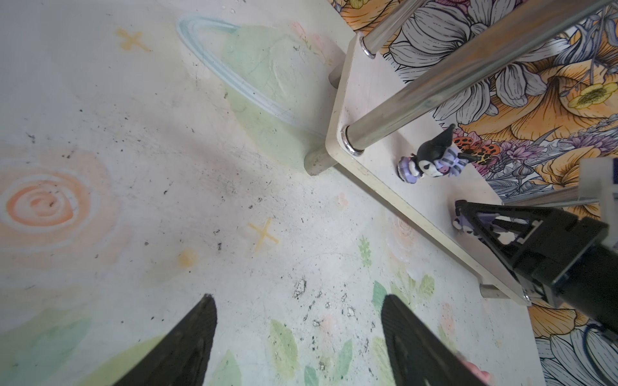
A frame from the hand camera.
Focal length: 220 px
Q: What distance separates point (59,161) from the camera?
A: 13.3 cm
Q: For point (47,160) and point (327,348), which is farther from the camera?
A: point (327,348)
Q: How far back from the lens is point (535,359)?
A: 50.5 cm
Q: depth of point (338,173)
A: 28.3 cm
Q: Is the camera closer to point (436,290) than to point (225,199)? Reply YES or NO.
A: NO
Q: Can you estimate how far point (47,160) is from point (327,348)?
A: 24.7 cm
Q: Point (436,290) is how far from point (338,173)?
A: 24.5 cm
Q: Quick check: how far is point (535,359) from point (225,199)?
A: 78.2 cm
